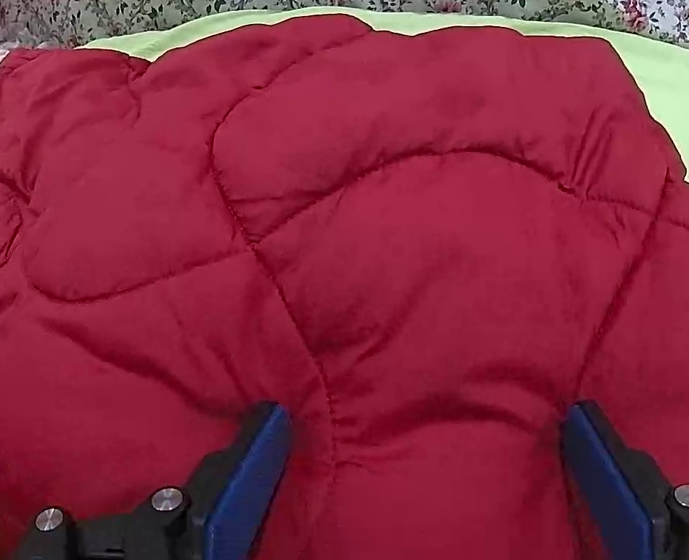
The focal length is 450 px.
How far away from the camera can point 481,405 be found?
98 millimetres

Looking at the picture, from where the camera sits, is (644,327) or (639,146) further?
(639,146)

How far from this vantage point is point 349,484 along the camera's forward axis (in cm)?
9.6

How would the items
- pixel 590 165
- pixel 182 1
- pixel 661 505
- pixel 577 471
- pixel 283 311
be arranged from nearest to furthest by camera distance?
pixel 661 505 → pixel 577 471 → pixel 283 311 → pixel 590 165 → pixel 182 1

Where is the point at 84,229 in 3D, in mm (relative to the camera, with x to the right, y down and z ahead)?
(-89, -17, 133)

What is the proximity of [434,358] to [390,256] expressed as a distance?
0.029 metres

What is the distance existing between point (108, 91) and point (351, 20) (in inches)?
6.03

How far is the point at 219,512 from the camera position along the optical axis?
70 millimetres

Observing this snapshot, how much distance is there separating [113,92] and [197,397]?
216 millimetres

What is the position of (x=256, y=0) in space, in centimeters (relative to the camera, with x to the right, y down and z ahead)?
(-11.9, -33.2, 45.9)

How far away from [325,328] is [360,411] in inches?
0.87

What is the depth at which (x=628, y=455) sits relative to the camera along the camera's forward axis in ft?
0.237

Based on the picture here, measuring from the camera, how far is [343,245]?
0.118 m

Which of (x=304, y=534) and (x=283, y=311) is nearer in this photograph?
(x=304, y=534)

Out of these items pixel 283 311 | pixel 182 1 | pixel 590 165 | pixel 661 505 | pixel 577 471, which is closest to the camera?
pixel 661 505

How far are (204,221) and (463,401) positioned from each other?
0.087 metres

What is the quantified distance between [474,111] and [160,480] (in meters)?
0.155

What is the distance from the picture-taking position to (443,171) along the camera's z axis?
5.23 inches

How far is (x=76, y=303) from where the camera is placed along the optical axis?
0.374 ft

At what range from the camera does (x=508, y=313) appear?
0.348ft

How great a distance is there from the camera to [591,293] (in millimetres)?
107

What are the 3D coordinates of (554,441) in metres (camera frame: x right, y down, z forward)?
(0.049, 0.039, 0.094)

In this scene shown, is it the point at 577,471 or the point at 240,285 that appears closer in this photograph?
the point at 577,471
